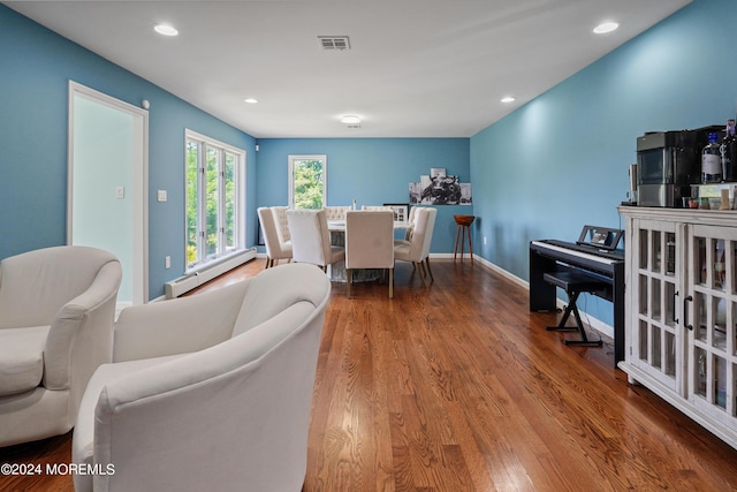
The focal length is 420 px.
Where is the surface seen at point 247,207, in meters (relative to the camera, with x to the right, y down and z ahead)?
(-2.16, -0.67, 7.51)

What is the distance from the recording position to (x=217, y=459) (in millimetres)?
988

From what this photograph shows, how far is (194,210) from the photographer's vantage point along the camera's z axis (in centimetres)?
571

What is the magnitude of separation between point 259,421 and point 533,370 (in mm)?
2094

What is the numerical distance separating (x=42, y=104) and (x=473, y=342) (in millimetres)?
3507

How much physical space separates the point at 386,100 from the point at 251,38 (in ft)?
7.36

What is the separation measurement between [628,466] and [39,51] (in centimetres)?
414

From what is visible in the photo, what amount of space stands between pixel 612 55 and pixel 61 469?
4308 millimetres

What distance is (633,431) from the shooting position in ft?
6.35

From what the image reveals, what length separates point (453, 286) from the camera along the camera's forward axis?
5.37 m

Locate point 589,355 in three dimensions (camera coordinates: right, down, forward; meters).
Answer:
(1.53, 0.76, 2.93)

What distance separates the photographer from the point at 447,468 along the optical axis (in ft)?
5.49

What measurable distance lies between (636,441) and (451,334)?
1.64m

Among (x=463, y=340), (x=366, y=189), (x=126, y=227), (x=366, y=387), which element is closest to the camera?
(x=366, y=387)

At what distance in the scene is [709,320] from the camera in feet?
6.11

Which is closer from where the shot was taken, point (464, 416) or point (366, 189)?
point (464, 416)

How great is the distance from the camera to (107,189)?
165 inches

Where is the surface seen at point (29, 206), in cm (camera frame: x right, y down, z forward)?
(-226, -26, 282)

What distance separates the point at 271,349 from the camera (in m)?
1.02

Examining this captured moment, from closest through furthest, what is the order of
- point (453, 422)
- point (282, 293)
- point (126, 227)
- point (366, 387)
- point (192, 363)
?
1. point (192, 363)
2. point (282, 293)
3. point (453, 422)
4. point (366, 387)
5. point (126, 227)

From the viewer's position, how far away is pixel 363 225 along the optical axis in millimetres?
4758

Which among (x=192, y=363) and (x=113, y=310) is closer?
(x=192, y=363)

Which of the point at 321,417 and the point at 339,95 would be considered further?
the point at 339,95
